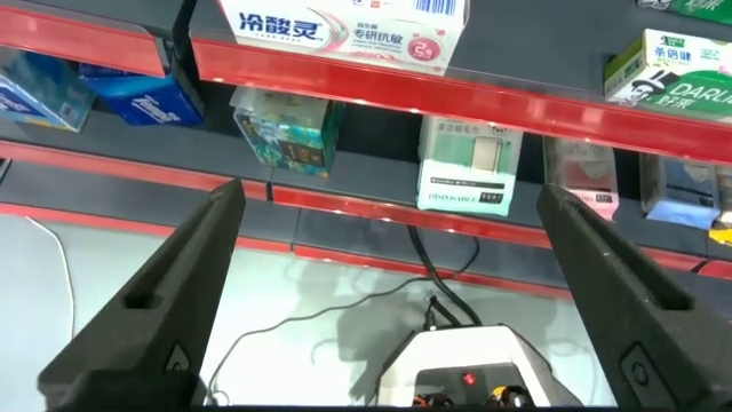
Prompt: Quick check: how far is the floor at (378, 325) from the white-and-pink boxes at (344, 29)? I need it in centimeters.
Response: Roughly 99.4 centimeters.

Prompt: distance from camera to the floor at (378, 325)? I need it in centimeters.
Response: Roughly 115.9 centimeters.

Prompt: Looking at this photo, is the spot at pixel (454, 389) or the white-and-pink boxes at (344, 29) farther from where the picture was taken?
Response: The spot at pixel (454, 389).

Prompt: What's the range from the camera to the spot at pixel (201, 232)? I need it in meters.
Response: Roughly 0.102 meters.

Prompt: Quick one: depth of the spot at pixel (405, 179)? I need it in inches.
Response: Roughly 29.0 inches.

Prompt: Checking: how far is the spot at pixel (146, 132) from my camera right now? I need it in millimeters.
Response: Roughly 727 millimeters.

